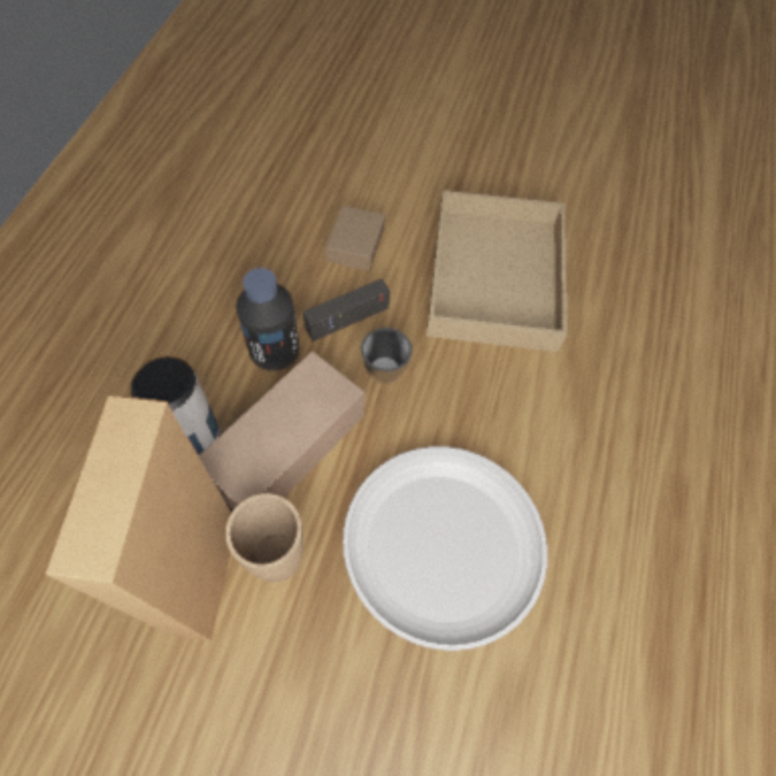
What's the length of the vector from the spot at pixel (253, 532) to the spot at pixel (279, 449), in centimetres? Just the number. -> 8
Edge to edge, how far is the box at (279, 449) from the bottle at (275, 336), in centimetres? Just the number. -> 3
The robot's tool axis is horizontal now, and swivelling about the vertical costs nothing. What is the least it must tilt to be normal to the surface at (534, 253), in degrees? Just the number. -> 90
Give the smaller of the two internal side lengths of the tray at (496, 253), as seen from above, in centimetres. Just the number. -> 13
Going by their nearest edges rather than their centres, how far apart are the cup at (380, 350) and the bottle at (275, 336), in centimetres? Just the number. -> 7
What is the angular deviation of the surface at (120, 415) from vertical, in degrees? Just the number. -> 90
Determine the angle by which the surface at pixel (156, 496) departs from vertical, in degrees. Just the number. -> 0
